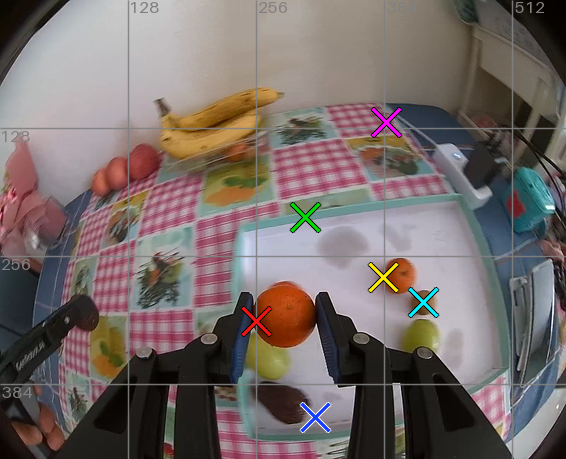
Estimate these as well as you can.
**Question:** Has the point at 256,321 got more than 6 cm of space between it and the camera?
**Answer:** Yes.

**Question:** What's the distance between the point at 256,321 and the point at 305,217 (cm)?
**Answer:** 15.4

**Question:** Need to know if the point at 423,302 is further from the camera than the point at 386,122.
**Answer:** No.

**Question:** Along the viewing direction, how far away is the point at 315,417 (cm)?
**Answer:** 16.4

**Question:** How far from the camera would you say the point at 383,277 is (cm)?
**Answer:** 20.2

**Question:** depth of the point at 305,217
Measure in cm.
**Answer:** 24.4

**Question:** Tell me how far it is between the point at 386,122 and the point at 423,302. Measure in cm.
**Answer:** 34.5

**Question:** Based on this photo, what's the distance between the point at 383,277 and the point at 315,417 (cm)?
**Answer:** 16.1

